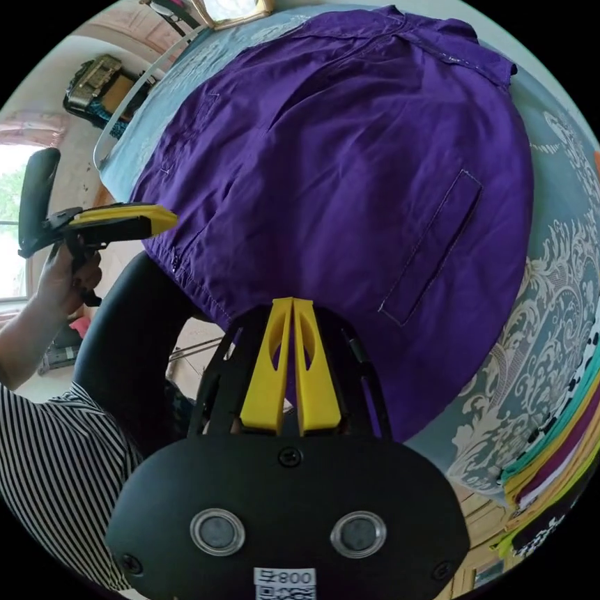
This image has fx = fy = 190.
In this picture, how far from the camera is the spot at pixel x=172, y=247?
261 mm
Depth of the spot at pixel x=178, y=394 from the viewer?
305 mm
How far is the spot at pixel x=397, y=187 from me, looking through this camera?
165 mm
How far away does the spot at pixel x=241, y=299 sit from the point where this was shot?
217 mm
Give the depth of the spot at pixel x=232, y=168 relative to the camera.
229 mm
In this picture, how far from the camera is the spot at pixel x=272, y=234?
204 mm
